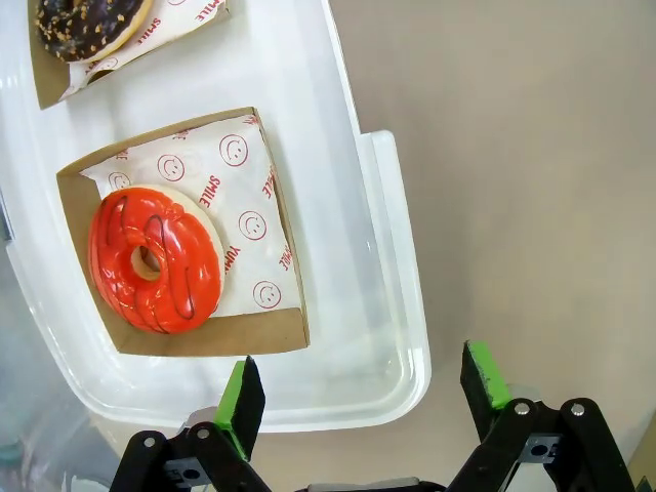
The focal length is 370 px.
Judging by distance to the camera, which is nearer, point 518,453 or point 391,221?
point 518,453

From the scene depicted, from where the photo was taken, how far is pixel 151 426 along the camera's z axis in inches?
11.23

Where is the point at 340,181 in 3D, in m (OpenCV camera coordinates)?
(0.007, -0.037, 0.201)

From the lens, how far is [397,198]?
17.8cm

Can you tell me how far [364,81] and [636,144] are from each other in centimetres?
18.1

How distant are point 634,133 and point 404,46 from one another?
6.29 inches

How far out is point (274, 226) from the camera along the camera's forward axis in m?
0.213

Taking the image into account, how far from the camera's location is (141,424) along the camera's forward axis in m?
0.291

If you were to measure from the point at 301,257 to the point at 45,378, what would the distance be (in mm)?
297

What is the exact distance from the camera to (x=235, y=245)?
0.729 ft

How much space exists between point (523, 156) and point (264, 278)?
171 millimetres

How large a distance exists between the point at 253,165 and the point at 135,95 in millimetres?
92

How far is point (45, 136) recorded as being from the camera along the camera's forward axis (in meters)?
0.210

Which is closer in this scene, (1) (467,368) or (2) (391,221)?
(1) (467,368)

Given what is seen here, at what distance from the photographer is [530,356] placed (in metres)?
0.229

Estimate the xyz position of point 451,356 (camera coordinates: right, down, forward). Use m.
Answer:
(0.084, 0.071, 0.235)

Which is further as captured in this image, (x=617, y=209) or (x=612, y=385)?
(x=612, y=385)

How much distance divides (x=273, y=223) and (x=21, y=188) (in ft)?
0.709

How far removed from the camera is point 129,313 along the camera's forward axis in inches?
7.96

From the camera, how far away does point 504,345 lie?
228 millimetres

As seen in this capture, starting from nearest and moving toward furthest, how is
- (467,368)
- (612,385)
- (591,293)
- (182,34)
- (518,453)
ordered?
1. (518,453)
2. (467,368)
3. (182,34)
4. (591,293)
5. (612,385)

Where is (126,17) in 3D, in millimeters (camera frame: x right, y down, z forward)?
(-111, -129, 156)

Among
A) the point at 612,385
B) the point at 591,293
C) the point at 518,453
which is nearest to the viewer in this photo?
the point at 518,453
